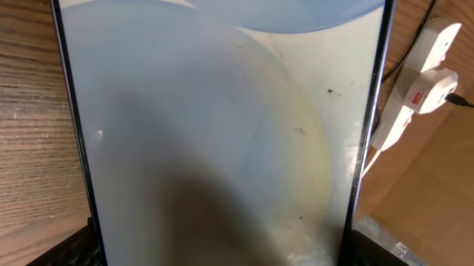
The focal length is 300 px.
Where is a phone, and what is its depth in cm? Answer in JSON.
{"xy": [222, 64], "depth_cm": 6.8}
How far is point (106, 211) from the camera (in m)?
0.082
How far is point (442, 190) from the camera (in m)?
0.761
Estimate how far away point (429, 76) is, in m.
0.370
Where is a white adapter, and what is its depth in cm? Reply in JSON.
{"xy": [427, 83], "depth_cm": 36.7}
